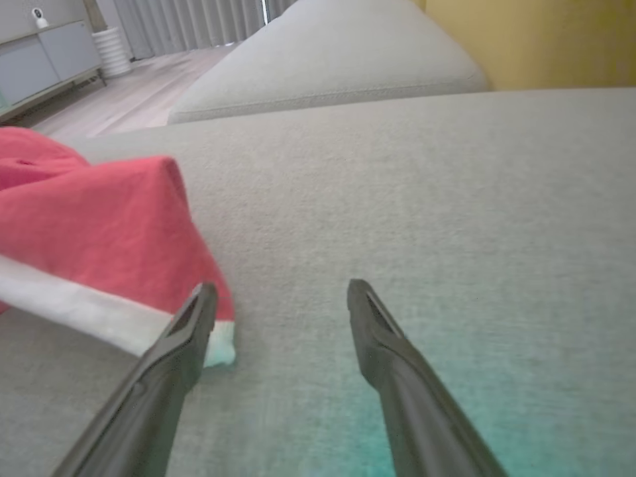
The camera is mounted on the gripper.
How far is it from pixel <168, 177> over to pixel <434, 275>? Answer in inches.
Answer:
roughly 5 inches
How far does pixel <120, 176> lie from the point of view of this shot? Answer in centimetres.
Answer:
Looks like 12 centimetres.
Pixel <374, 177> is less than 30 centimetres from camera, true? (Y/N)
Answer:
Y
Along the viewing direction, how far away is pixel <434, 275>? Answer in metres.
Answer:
Estimated at 0.15 metres.
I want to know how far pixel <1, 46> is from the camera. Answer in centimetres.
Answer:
176 centimetres.
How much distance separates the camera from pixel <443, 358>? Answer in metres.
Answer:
0.12 metres, roughly.
